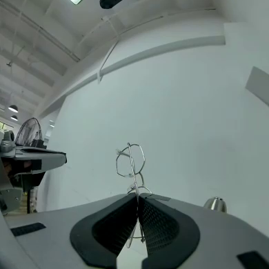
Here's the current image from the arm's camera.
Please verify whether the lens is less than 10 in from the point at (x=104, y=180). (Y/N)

N

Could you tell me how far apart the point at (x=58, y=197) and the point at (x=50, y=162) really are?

~39.3 in

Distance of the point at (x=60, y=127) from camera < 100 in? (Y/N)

Y

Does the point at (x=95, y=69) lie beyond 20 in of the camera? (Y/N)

Y

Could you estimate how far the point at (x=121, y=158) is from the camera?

~21.9 in

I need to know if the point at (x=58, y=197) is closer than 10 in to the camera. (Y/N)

N

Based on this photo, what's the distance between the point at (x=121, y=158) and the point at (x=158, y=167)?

~8.4 in

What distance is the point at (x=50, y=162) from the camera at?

~6.1 in

